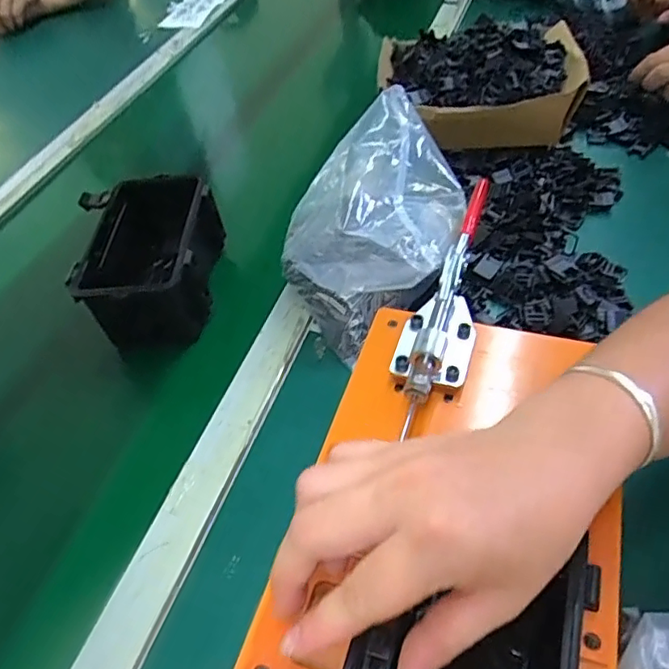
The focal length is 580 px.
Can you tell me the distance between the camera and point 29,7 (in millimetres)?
1109

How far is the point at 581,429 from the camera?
0.798ft

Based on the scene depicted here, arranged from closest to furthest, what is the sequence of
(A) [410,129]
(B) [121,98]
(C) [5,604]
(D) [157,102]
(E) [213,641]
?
(E) [213,641], (A) [410,129], (B) [121,98], (C) [5,604], (D) [157,102]

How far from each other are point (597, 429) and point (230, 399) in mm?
316

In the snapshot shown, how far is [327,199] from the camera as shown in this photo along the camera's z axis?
1.647ft

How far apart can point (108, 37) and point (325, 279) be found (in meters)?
1.039

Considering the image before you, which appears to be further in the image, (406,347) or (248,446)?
(248,446)

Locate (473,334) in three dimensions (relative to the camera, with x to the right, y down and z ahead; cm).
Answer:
(9.7, 0.0, 39.9)

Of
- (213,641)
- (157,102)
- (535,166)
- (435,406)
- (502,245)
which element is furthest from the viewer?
(157,102)

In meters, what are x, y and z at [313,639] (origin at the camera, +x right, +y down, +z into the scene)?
(-0.008, 0.119, 0.222)

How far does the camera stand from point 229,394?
49.0 centimetres

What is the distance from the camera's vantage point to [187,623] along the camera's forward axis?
0.441 meters

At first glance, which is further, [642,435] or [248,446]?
[248,446]

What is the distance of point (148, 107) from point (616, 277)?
1.748 metres

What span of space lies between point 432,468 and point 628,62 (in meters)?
0.818

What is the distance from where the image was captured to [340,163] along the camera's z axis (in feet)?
1.605

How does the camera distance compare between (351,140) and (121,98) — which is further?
(121,98)

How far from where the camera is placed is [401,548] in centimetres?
20.7

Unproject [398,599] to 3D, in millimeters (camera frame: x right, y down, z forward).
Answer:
(24, 97, 207)

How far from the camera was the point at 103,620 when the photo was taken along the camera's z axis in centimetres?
38.5

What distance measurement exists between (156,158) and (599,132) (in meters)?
1.689

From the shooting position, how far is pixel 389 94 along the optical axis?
1.614ft

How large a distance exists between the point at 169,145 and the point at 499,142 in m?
1.611
